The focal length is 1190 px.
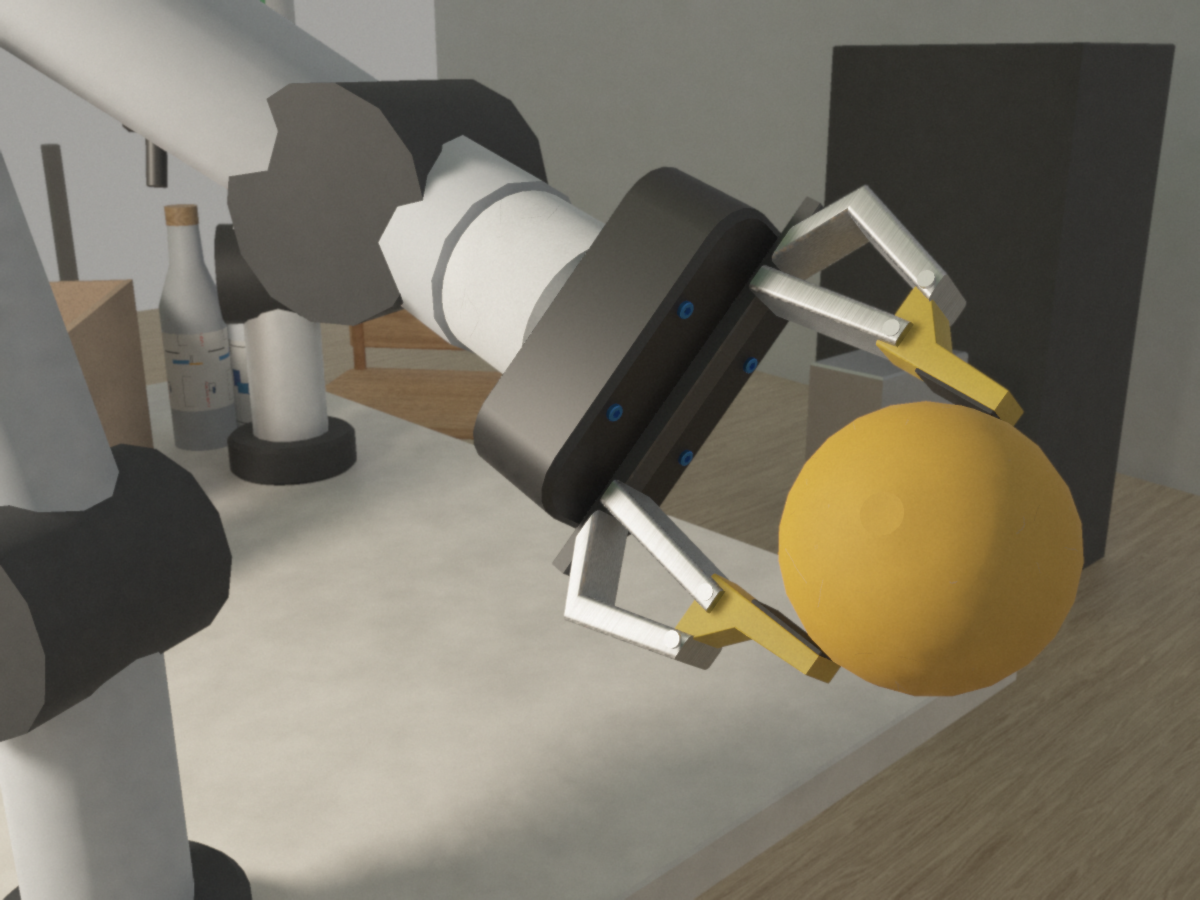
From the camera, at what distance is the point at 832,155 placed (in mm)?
2645

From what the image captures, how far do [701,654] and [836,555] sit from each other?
6.5 cm

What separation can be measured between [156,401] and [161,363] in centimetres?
357.2

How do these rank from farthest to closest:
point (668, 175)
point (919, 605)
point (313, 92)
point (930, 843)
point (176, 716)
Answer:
point (930, 843), point (176, 716), point (313, 92), point (668, 175), point (919, 605)

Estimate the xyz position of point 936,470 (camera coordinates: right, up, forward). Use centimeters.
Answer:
(7.3, -0.4, 25.9)

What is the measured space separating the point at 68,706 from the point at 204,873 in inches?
5.12

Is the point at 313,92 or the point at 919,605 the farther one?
the point at 313,92

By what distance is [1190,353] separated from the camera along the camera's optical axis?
316.9cm

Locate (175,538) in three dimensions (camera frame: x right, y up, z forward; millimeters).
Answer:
(-153, -32, 431)

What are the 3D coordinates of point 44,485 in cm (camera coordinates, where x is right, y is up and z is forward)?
(-18.7, -1.2, 40.2)

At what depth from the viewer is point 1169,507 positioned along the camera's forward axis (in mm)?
3140

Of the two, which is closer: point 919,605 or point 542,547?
point 919,605

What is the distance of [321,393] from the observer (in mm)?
1081

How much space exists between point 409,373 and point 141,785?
2.26 metres

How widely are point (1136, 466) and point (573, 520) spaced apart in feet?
11.07

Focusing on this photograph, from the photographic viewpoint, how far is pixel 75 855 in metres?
0.43

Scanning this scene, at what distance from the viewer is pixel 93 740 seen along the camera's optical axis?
1.388 feet

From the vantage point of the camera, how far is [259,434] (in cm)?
107.4

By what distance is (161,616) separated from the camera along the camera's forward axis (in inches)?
16.80

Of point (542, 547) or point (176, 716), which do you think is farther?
point (542, 547)

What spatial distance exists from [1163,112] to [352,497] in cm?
215.6

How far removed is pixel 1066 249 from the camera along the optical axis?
233.3cm

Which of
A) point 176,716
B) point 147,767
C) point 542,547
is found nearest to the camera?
point 147,767
